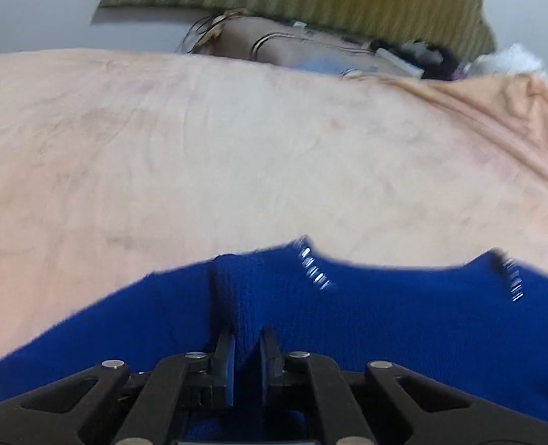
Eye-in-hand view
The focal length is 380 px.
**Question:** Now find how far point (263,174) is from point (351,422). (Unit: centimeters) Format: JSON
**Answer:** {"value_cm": 23.8}

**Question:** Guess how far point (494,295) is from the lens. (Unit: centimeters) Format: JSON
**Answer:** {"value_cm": 23.8}

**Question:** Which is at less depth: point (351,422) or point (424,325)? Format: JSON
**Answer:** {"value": "point (351,422)"}

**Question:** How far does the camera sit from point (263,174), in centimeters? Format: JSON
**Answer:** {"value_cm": 28.9}

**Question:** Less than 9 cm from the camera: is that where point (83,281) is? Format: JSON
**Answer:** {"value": false}

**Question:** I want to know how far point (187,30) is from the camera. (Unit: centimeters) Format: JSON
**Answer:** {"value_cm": 116.6}

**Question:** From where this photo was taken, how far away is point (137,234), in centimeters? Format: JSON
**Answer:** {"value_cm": 20.5}

